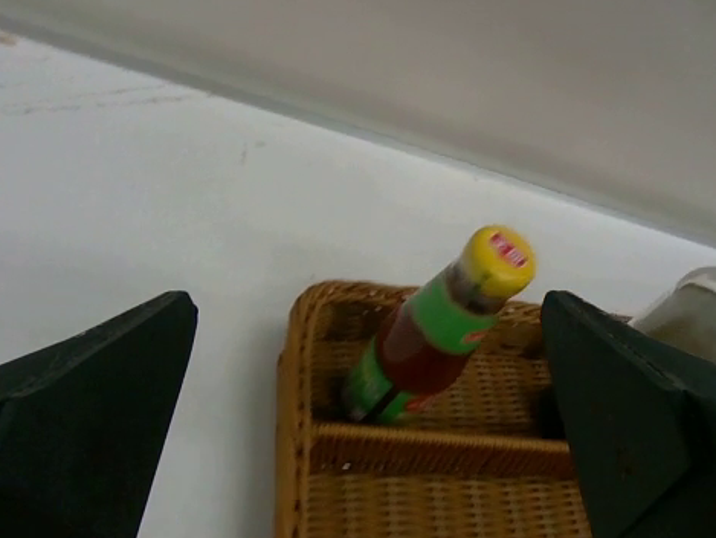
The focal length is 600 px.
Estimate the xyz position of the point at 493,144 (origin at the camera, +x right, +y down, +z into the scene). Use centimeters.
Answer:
(14.1, -12.9, 60.7)

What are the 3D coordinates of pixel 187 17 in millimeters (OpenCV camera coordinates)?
(-155, -227, 533)

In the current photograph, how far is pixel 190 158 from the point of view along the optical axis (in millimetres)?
509

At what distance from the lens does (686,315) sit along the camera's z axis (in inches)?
13.04

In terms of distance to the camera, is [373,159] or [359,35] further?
[373,159]

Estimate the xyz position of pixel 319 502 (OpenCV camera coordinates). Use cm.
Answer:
(-2.3, 14.2, 37.1)

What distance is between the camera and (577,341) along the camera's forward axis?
0.122 metres

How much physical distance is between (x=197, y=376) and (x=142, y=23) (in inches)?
13.44

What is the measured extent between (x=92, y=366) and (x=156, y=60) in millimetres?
530

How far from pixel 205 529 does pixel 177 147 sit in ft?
1.005

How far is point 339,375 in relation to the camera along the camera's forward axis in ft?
1.383

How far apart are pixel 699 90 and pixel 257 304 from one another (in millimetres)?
432

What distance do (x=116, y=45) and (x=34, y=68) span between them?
0.077 metres

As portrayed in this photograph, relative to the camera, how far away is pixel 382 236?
0.516 meters

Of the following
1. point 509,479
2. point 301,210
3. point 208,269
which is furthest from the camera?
point 301,210

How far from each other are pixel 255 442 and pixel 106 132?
0.289 m

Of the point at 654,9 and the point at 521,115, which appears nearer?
the point at 654,9

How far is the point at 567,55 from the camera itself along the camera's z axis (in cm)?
50.6

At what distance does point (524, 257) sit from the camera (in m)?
0.267

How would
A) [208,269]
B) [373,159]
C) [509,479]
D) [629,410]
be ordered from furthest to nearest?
[373,159]
[208,269]
[509,479]
[629,410]

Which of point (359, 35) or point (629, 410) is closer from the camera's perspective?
point (629, 410)

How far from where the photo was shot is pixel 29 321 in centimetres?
39.5

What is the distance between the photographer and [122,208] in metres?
0.462
